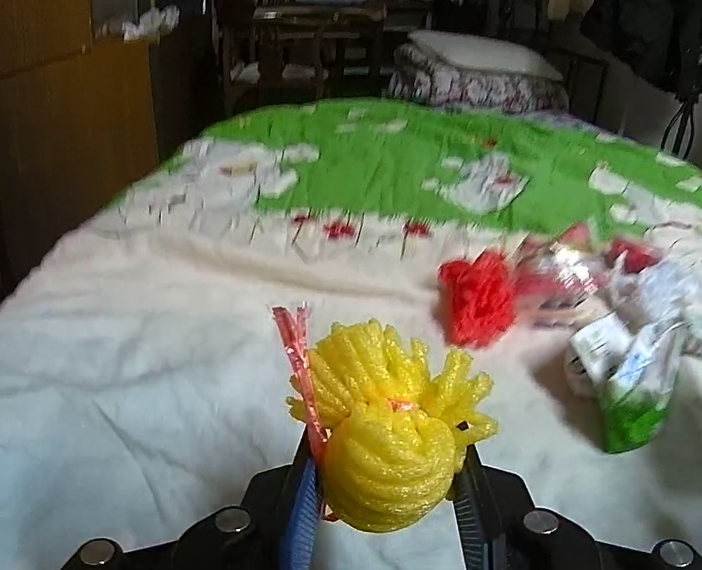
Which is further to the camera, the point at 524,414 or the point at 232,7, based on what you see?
the point at 232,7

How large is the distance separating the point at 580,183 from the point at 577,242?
290 mm

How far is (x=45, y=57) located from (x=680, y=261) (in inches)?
42.96

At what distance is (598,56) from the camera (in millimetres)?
1964

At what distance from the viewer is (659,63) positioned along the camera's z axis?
128.3 cm

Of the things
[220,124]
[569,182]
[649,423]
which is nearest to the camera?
[649,423]

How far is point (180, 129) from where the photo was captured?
3.784 ft

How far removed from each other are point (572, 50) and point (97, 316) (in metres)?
2.599

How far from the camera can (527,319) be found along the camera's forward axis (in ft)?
0.983

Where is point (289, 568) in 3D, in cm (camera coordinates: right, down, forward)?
(-1.1, 4.7, 6.6)

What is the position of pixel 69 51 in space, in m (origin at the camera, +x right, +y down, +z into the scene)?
(-0.565, -0.470, 0.701)

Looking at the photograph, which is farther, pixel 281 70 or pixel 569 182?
pixel 281 70

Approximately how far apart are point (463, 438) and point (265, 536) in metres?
0.055

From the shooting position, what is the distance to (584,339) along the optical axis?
0.233 metres

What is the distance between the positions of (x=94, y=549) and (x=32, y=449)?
195 millimetres

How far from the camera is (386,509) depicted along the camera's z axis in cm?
9.4

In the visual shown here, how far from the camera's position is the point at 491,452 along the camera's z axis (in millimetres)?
216

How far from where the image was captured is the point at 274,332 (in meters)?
0.287

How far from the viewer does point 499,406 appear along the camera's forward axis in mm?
241

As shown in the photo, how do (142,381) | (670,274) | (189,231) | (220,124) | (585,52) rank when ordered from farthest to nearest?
(585,52) → (220,124) → (189,231) → (670,274) → (142,381)

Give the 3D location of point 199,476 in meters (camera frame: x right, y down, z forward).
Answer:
(-0.074, 0.090, 0.199)

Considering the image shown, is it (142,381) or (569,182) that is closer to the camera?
(142,381)

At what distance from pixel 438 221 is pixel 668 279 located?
0.691 ft
